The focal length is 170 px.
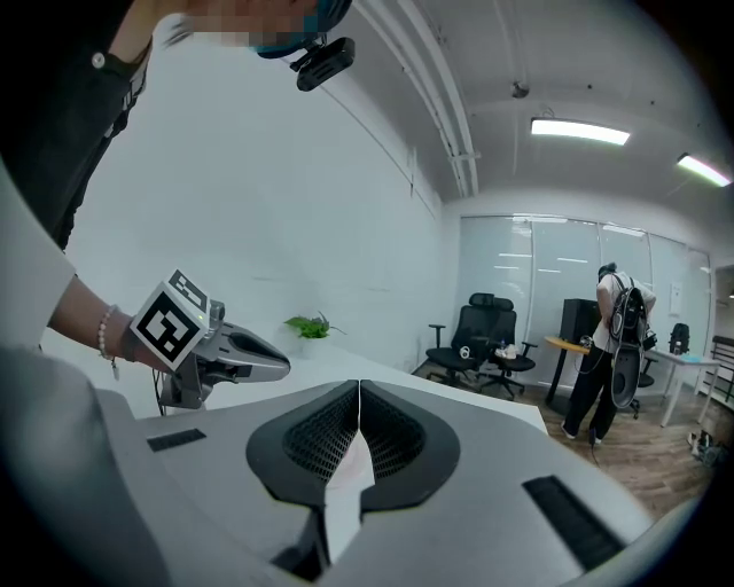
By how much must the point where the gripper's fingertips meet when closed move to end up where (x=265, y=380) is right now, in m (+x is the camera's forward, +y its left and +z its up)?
(0.077, 0.118, -0.054)

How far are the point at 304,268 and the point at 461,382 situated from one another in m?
2.169

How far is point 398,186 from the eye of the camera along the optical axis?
1323mm

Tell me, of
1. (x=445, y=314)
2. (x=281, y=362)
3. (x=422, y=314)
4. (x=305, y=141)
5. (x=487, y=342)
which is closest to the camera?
(x=281, y=362)

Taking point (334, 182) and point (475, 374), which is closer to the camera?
point (334, 182)

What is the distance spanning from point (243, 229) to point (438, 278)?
252.6cm

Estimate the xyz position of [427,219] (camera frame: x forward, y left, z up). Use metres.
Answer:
(1.933, -0.729, 0.890)

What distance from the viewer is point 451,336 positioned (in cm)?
251.5

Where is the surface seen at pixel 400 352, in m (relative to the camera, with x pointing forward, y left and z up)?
(1.708, -0.350, -0.610)

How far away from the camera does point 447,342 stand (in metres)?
2.542

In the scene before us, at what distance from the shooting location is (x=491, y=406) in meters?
0.412

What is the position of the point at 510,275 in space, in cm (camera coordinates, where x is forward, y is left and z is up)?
(205.0, -205.7, 25.1)

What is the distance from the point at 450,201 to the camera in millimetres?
2468

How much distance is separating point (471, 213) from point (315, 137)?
253.7cm

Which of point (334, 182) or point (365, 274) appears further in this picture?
point (365, 274)

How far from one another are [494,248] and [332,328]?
8.440 feet

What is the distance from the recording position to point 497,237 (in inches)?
84.26

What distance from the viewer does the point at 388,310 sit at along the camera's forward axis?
1382mm

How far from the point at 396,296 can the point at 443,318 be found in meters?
1.494

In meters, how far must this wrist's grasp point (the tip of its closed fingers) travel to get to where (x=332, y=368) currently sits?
0.604

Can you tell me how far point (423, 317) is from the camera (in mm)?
2130

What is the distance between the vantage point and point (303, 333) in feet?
2.191

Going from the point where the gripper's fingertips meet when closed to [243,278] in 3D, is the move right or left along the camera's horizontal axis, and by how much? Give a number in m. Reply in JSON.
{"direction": "left", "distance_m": 0.428}

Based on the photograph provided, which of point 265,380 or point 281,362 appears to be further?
point 281,362

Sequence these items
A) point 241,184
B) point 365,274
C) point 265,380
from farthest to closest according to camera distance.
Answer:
point 365,274 > point 241,184 > point 265,380

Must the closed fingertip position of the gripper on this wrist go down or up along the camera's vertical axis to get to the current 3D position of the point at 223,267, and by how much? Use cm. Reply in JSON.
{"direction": "up", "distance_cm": 13.8}

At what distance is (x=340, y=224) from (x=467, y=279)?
7.418 feet
